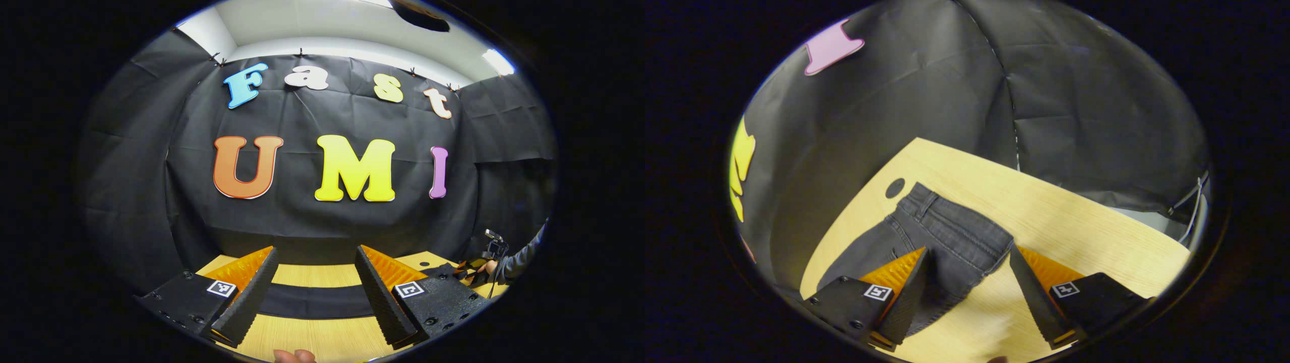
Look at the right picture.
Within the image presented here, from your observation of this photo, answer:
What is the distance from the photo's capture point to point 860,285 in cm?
6.2

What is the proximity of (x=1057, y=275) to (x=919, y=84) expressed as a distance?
1.640 ft

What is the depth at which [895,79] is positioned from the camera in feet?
0.98

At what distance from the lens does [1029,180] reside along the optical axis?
181mm

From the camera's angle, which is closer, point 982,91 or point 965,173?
point 965,173

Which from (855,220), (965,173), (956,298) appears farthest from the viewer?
(855,220)

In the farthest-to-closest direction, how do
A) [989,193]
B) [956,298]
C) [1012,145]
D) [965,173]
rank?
[1012,145]
[965,173]
[989,193]
[956,298]

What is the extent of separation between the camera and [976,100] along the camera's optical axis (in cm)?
44.1

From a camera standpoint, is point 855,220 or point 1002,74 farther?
point 1002,74

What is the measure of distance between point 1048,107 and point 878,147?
604 millimetres

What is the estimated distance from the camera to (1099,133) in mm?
461

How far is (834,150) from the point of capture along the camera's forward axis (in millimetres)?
274

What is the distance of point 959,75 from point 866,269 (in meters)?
0.56

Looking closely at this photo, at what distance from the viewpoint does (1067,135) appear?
22.18 inches

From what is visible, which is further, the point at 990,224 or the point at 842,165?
the point at 842,165

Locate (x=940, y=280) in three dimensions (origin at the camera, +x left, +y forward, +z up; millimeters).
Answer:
(27, 134, -107)

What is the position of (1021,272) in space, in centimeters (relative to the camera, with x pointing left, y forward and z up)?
(-4.2, 10.5, -7.7)

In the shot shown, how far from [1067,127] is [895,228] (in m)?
0.69

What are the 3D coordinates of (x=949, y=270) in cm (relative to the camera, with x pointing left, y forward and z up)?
(2.0, 13.8, -9.5)

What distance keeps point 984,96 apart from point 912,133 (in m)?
0.26

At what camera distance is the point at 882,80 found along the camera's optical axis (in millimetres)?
279

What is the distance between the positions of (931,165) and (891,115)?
0.21 metres

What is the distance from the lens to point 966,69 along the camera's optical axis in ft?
1.24
